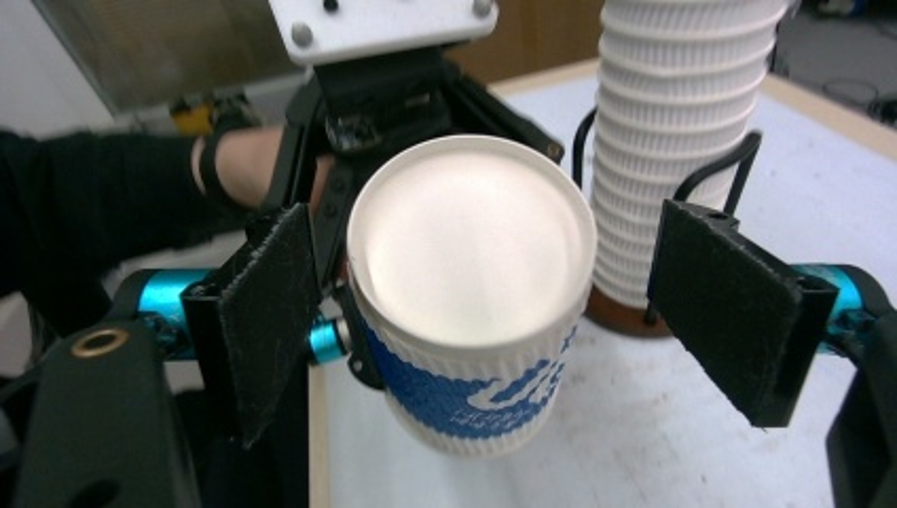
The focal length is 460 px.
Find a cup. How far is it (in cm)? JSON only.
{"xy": [472, 240], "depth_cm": 11.7}
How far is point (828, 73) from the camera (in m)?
1.83
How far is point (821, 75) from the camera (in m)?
1.83
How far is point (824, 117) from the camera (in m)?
0.48
